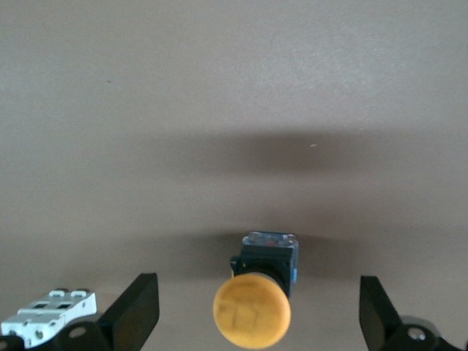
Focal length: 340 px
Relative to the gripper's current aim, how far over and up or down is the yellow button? 0.5 centimetres to the left, then 1.1 centimetres down
